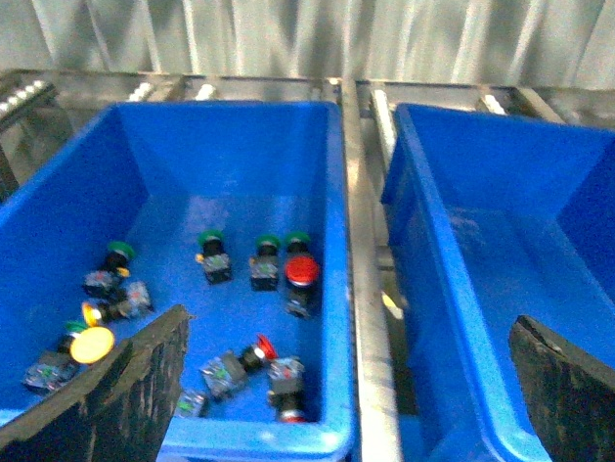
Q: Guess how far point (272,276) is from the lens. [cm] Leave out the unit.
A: 50.8
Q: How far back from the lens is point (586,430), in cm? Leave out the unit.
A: 7.5
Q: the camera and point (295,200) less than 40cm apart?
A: no
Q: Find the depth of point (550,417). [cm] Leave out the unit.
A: 8.4
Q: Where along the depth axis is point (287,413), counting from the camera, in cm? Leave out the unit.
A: 36.2
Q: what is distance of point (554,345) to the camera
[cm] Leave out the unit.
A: 8.4
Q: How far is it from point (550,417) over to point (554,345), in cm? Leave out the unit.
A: 1.6
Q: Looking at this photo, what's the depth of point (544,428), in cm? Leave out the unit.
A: 8.6
